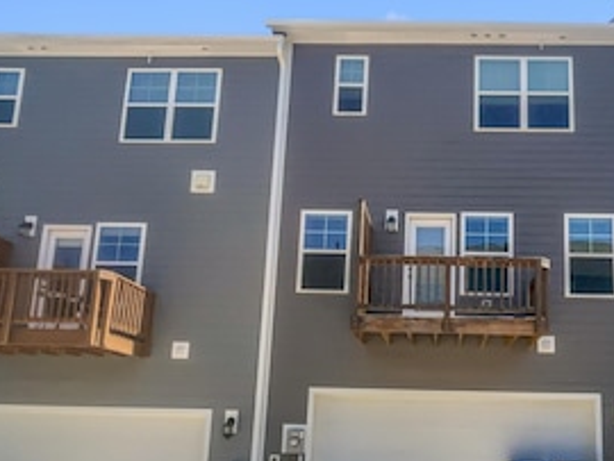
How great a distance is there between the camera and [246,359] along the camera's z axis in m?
10.6

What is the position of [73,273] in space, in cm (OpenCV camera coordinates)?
(-345, 76, 1004)

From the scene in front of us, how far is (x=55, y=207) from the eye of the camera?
12.4m

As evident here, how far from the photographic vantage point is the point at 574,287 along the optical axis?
9873 millimetres

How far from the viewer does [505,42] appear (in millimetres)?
11859

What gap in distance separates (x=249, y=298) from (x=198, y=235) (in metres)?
1.56

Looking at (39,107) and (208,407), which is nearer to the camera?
(208,407)

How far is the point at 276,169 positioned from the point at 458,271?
13.1 feet

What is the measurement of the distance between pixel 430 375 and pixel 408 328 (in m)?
1.28

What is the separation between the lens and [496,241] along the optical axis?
10.5 metres

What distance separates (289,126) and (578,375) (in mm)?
7122

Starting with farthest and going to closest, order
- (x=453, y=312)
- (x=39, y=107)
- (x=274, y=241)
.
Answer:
(x=39, y=107) > (x=274, y=241) > (x=453, y=312)

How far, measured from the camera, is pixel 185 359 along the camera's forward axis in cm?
1083

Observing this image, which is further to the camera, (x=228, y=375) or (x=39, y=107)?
(x=39, y=107)

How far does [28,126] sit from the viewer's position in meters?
13.2

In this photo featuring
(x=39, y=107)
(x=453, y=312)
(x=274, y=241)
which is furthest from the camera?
(x=39, y=107)

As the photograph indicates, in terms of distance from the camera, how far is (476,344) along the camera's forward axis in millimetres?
9764

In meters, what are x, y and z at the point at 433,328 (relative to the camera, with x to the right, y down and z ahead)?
(2.00, 1.54, 9.01)

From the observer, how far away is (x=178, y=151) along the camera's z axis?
12.4 metres

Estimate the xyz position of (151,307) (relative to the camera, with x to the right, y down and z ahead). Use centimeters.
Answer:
(-264, 146, 1120)

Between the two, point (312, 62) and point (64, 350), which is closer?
point (64, 350)

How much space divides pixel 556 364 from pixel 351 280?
3914 mm

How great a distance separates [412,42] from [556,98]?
3030 mm
